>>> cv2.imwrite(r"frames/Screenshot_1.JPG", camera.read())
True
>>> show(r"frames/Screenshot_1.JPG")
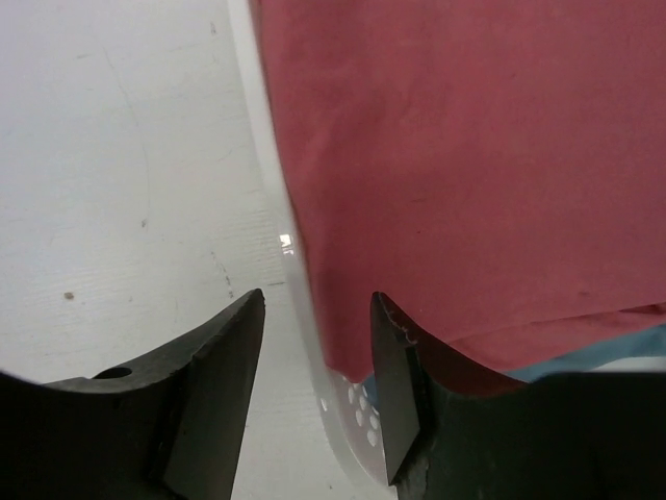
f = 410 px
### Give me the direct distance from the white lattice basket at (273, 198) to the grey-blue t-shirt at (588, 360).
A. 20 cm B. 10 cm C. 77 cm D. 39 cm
A

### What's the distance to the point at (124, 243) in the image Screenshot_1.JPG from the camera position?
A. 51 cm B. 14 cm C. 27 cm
C

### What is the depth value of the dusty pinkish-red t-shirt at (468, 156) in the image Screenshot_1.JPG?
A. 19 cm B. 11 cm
A

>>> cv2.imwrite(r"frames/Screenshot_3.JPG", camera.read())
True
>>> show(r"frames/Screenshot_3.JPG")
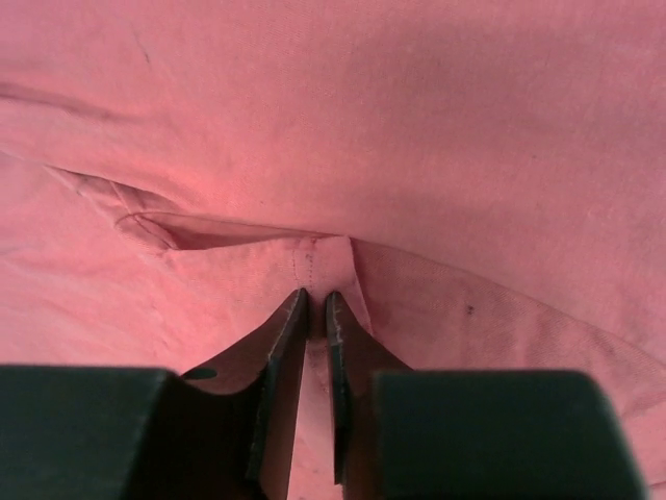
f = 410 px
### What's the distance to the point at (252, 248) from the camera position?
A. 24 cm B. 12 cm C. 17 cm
C

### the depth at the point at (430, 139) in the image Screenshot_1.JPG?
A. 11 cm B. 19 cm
B

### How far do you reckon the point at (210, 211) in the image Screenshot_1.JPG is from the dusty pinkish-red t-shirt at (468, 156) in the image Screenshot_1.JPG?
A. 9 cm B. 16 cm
B

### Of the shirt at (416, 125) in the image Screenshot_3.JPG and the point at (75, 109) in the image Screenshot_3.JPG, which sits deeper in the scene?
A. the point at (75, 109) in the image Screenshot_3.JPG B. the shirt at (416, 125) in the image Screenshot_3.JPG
A

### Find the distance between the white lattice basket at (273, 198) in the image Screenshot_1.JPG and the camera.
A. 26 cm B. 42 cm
A

